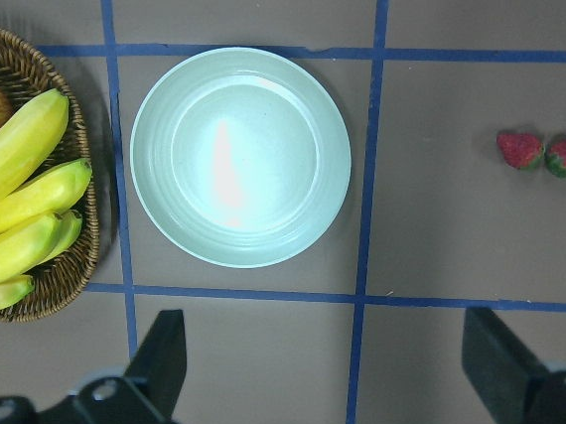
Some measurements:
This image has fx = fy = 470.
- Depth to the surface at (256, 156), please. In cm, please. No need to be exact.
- 43 centimeters
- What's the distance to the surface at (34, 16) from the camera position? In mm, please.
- 413 millimeters
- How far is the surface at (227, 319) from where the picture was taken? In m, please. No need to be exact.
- 0.49 meters
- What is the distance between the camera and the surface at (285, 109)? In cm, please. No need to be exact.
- 41 centimeters
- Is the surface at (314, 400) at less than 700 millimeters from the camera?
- yep
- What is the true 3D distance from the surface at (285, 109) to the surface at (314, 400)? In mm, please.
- 313 millimeters
